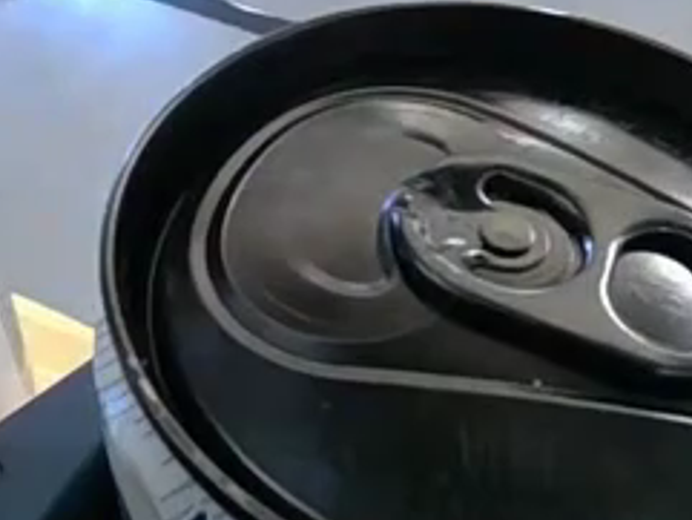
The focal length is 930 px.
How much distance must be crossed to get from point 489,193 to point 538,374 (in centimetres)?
1.8

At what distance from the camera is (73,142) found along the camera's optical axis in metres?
1.725

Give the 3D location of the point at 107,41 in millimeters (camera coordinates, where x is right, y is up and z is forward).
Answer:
(-501, 458, 1914)

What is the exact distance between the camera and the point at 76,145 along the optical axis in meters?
1.720

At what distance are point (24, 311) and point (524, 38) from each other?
0.194 meters

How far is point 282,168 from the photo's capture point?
79mm

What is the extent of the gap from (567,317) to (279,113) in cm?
3.3

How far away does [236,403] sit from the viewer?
0.221ft

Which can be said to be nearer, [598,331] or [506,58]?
[598,331]

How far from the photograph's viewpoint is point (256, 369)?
6.9 cm

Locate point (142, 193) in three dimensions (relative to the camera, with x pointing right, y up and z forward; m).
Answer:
(-0.017, 0.006, 0.079)

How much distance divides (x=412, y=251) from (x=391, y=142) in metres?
0.013

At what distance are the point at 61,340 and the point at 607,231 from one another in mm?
195

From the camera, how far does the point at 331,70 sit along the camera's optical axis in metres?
0.089

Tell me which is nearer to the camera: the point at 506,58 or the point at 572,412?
the point at 572,412

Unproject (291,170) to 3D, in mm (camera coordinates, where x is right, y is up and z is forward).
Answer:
(-5, 8, 79)

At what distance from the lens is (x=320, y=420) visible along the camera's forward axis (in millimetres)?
66

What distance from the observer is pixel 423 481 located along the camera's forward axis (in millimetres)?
64

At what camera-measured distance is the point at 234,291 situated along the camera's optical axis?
73 mm
